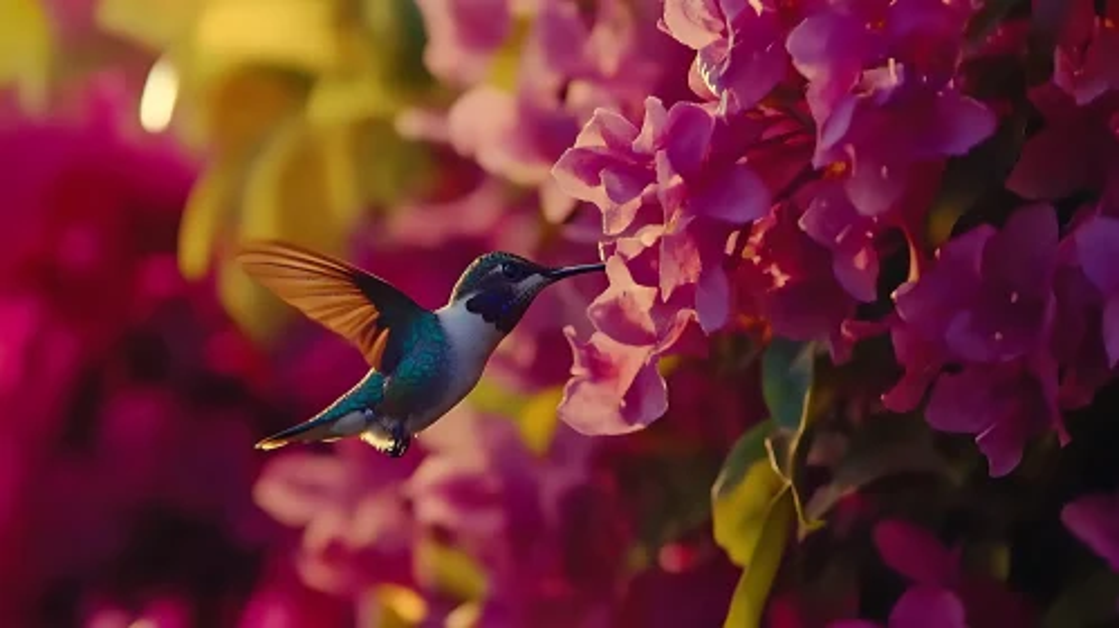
Could you tell me the width of the hummingbird?
=> 3.7 cm
So how far away from us is the hummingbird in this picture?
=> 59.4 cm
